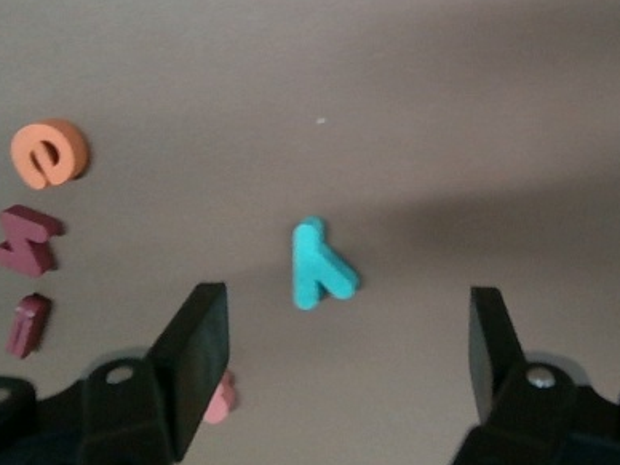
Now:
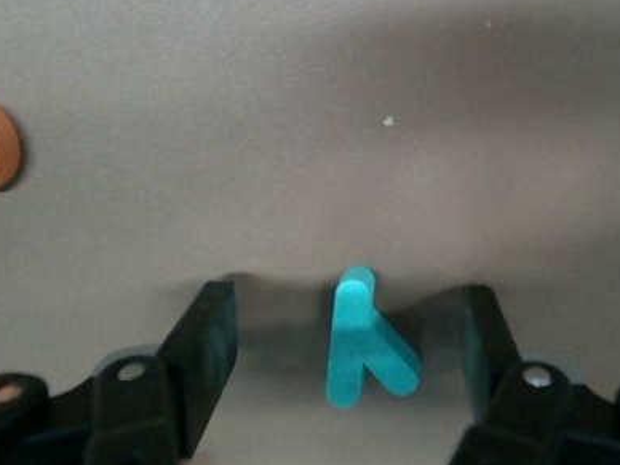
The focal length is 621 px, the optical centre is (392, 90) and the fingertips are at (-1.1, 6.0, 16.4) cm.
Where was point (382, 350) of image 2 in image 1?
[329, 271]
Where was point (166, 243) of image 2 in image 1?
[187, 208]
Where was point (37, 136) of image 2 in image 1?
[99, 140]
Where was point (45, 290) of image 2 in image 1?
[109, 243]
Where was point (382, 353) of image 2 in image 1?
[329, 273]
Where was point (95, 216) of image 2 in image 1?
[139, 192]
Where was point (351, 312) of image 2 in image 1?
[306, 248]
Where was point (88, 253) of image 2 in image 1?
[136, 217]
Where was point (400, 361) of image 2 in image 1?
[342, 277]
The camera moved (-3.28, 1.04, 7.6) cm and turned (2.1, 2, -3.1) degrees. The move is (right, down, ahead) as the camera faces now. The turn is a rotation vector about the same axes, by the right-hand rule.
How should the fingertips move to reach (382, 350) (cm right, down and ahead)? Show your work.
In image 1: (329, 271)
Lens distortion: small
Corrected for the turn = (329, 271) rotated by (-2.1, -2, 3.1) degrees = (296, 292)
Disparity in x = 296 - 382 = -86 px
Pixels from centre = 296 - 392 = -96 px
Depth = (focal length * move right - pixels from centre * move ahead) / disparity = (621 * (-3.28) - (-96) * 7.6) / (-86) = (-2036.88 - (-729.6)) / (-86) = -1307.28 / (-86) = 15.2 cm
Right of the camera = (x - centre x) * depth / focal length = (382 - 392) * 15.2 / 621 = -0.2 cm
Down from the camera = (y - centre y) * depth / focal length = (350 - 90) * 15.2 / 621 = 6.4 cm
From the fingertips = (right, down, depth) - fingertips = (-0.2, 6.4, 15.2) - (-1.1, 6.0, 16.4) = (0.9, 0.4, -1.2) cm
Between the fingers? yes
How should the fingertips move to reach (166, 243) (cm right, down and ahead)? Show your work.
In image 1: (187, 208)
Lens distortion: small
Corrected for the turn = (187, 208) rotated by (-2.1, -2, 3.1) degrees = (154, 221)
Disparity in y = 221 - 243 = -22 px
Pixels from centre = 221 - 90 = 131 px
Depth = (focal length * move down - pixels from centre * move ahead) / disparity = (621 * 1.04 - 131 * 7.6) / (-22) = (645.84 - 995.6) / (-22) = -349.76 / (-22) = 15.9 cm
Right of the camera = (x - centre x) * depth / focal length = (166 - 392) * 15.9 / 621 = -5.8 cm
Down from the camera = (y - centre y) * depth / focal length = (243 - 90) * 15.9 / 621 = 3.9 cm
From the fingertips = (right, down, depth) - fingertips = (-5.8, 3.9, 15.9) - (-1.1, 6.0, 16.4) = (-4.7, -2.1, -0.5) cm
Between the fingers? no
